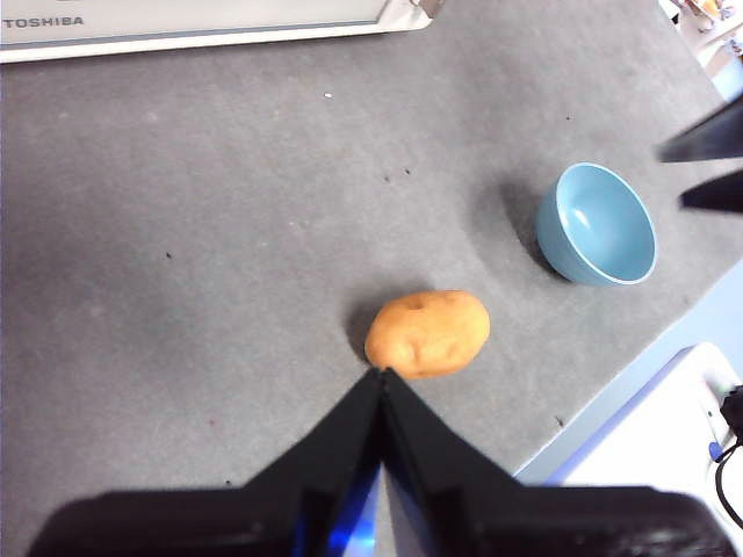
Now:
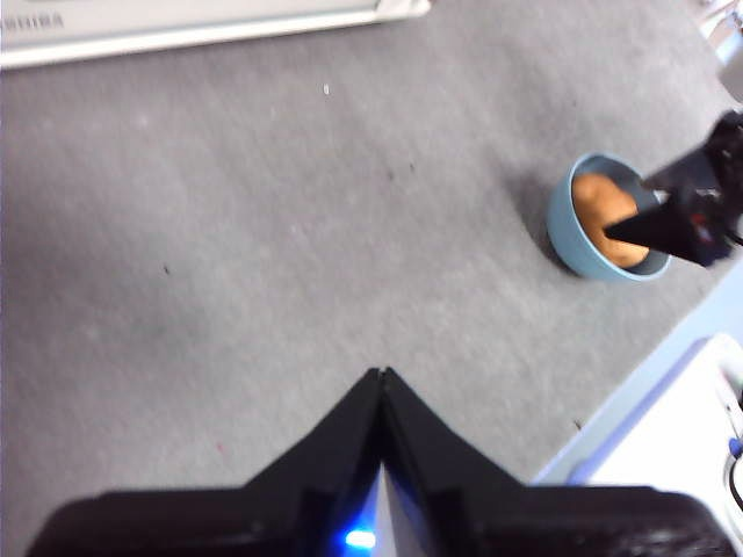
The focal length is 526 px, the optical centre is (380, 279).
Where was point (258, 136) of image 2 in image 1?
[261, 135]
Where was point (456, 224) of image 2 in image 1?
[448, 226]
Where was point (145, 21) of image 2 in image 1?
[159, 23]
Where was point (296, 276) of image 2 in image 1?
[292, 267]
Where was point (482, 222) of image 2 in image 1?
[473, 225]
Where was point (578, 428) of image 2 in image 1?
[561, 425]
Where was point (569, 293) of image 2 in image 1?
[556, 296]
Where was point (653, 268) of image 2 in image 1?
[636, 274]
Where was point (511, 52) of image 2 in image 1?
[507, 67]
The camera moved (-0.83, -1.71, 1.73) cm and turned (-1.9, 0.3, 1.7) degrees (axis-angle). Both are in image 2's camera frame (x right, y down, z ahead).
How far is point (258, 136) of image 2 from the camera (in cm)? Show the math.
In image 1: (261, 135)
Lens distortion: small
Corrected for the turn = (261, 135) rotated by (1.9, -0.3, -1.7) degrees = (252, 120)
Parallax in y = 120 - 136 = -16 px
Pixels from centre = 120 - 279 = -159 px
Depth = (focal length * move down - pixels from centre * move ahead) / parallax = (526 * (-1.71) - (-159) * 1.73) / (-16) = (-899.46 - (-275.07)) / (-16) = -624.39 / (-16) = 39.0 cm
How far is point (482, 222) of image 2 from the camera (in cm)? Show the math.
In image 1: (473, 225)
Lens distortion: small
Corrected for the turn = (473, 225) rotated by (1.9, -0.3, -1.7) degrees = (469, 205)
Parallax in y = 205 - 222 = -17 px
Pixels from centre = 205 - 279 = -74 px
Depth = (focal length * move down - pixels from centre * move ahead) / parallax = (526 * (-1.71) - (-74) * 1.73) / (-17) = (-899.46 - (-128.02)) / (-17) = -771.44 / (-17) = 45.4 cm
